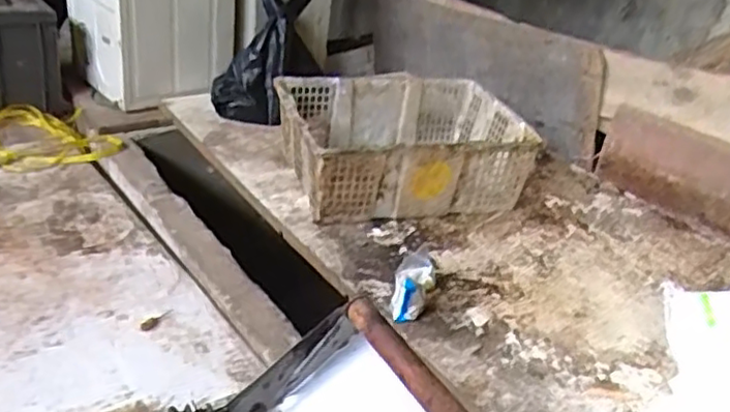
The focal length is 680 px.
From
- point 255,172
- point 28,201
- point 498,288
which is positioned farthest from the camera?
point 255,172

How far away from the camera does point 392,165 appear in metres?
1.24

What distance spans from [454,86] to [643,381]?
2.641 ft

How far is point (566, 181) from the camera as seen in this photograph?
156.5 cm

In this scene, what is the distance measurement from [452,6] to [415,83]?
477 mm

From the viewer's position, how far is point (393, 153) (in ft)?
4.03

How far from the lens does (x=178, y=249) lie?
4.010ft

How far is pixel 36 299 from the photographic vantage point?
1.05 metres

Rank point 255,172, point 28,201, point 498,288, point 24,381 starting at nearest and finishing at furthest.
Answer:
point 24,381
point 498,288
point 28,201
point 255,172

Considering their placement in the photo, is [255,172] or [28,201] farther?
[255,172]

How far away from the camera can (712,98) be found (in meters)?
1.39

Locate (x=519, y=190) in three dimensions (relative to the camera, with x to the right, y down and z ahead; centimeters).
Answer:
(31.8, -3.1, 140.9)

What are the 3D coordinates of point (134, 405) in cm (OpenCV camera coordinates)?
(-29.9, 25.9, 89.0)

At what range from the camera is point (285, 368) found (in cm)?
56.1

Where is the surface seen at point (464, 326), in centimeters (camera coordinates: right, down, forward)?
(15.5, 18.7, 106.0)

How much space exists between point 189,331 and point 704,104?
43.68 inches

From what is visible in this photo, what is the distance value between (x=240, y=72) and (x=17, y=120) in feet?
1.71

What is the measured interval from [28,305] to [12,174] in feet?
1.48

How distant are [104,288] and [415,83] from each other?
80.4cm

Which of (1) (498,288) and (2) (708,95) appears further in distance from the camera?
(2) (708,95)

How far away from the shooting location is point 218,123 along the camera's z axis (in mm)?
1576

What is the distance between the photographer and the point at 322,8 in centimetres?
184.7

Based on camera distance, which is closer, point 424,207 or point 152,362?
point 152,362
